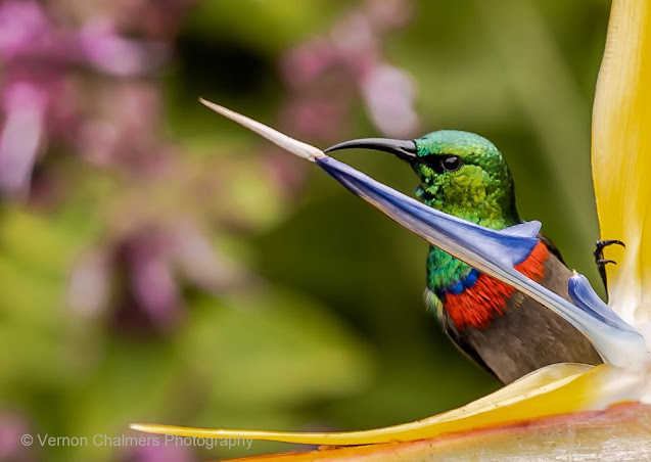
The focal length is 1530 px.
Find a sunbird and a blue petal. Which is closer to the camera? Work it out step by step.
Sunbird: pixel (471, 289), depth ~ 35.8 cm
Blue petal: pixel (494, 261), depth ~ 30.0 cm
Compare the depths: 30.0 < 35.8
Closer to the camera: blue petal
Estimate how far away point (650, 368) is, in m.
0.32
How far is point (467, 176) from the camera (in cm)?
34.3
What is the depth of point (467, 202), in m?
0.34
